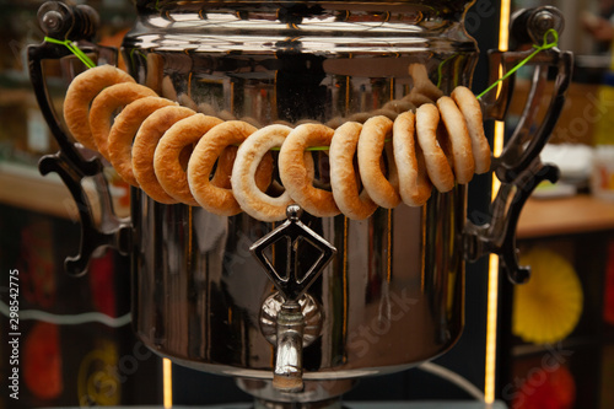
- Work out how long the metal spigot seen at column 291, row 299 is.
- 5.4 inches
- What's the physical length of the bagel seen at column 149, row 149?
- 2.6 inches
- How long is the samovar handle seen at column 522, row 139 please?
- 9.3 inches
